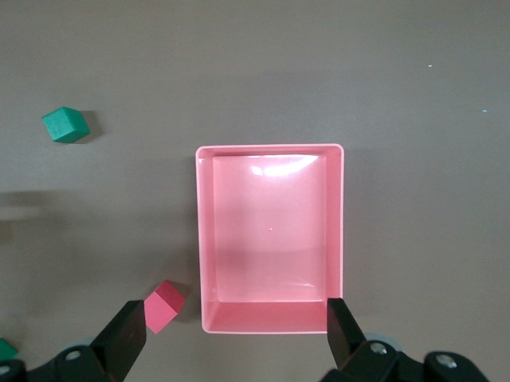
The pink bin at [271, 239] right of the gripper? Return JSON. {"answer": true}
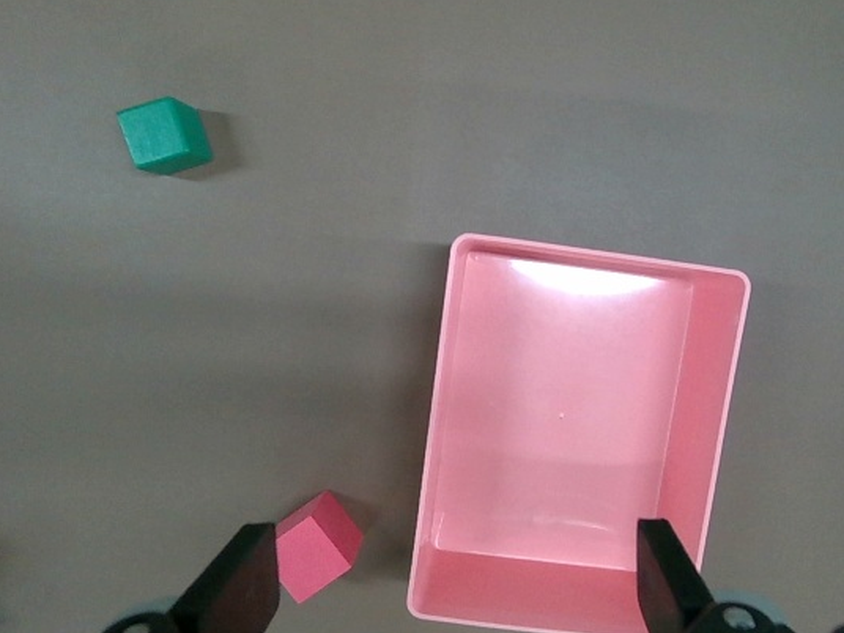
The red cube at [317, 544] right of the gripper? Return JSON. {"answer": false}
